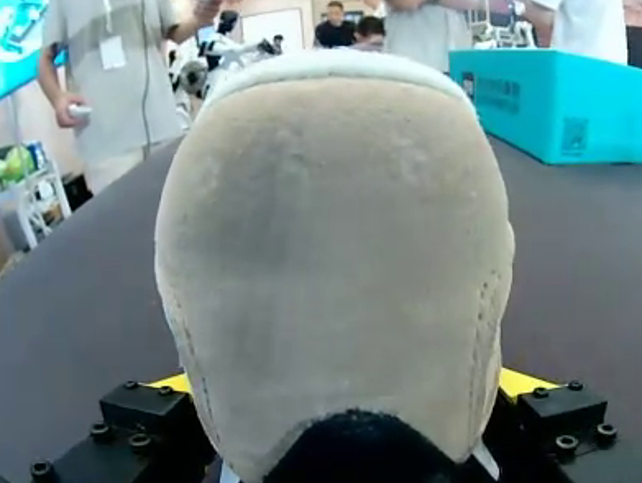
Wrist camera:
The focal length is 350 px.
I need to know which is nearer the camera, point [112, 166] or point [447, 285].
point [447, 285]
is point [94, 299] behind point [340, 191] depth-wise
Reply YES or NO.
YES
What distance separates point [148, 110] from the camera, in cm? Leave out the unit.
92.4
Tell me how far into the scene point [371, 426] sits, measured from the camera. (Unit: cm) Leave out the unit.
5.5
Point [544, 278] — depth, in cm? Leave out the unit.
17.3
